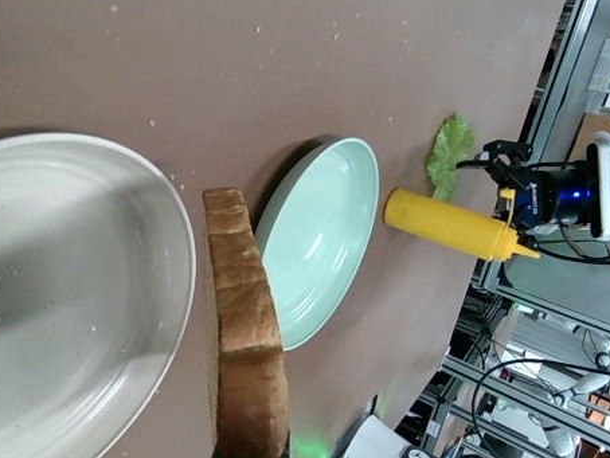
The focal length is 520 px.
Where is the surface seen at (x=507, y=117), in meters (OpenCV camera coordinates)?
(0.425, -0.233, 1.124)

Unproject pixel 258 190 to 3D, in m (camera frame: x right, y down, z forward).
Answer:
(-0.036, -0.029, 0.402)

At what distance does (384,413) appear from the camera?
1117mm

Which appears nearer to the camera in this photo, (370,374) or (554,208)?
(554,208)

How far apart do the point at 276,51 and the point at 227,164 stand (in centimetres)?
8.4

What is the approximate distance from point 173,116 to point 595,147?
0.55 metres

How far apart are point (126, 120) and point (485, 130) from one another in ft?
2.79

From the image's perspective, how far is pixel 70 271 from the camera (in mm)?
262

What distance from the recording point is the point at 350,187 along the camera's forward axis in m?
0.51

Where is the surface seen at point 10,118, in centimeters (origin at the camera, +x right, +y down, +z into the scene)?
(-12.5, -4.7, 21.8)

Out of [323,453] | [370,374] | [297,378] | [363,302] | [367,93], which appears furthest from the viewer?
[370,374]

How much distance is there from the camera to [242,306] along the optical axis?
5.83 inches

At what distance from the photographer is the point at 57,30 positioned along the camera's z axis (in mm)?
224

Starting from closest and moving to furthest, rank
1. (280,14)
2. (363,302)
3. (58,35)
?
(58,35) → (280,14) → (363,302)

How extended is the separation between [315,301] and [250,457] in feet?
1.33

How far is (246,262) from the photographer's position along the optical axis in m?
0.17

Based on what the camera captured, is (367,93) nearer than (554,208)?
Yes

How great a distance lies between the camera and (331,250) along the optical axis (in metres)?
0.54

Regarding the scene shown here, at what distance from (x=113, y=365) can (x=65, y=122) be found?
14.7 cm

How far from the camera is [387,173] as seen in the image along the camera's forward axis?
628mm

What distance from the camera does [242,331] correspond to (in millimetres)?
140

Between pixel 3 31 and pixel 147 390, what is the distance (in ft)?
0.70

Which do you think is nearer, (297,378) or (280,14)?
(280,14)
